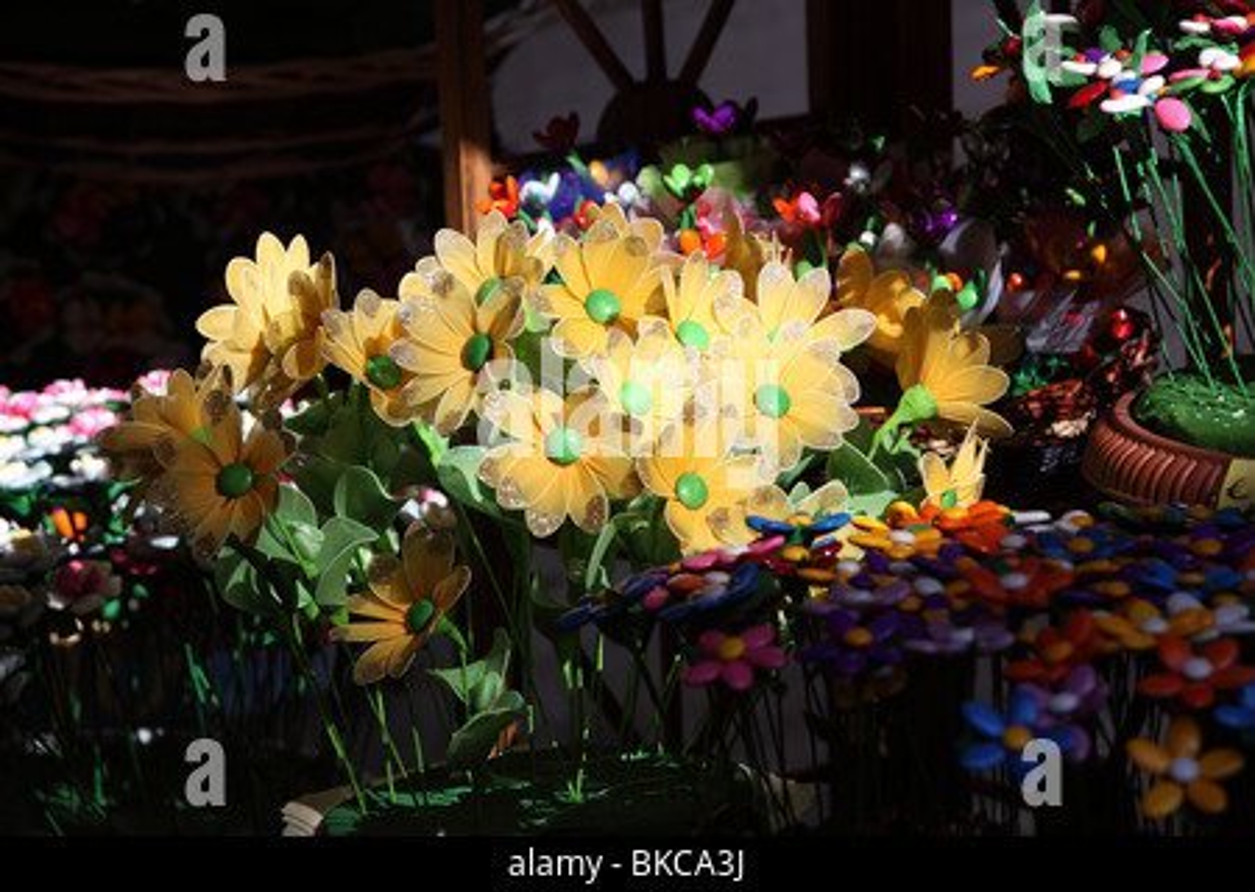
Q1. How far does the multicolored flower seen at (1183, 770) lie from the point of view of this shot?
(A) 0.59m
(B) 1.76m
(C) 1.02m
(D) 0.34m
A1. (C) 1.02m

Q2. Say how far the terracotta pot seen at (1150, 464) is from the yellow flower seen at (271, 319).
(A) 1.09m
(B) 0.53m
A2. (B) 0.53m

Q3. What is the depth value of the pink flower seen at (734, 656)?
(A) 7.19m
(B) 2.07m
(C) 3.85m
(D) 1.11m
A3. (D) 1.11m

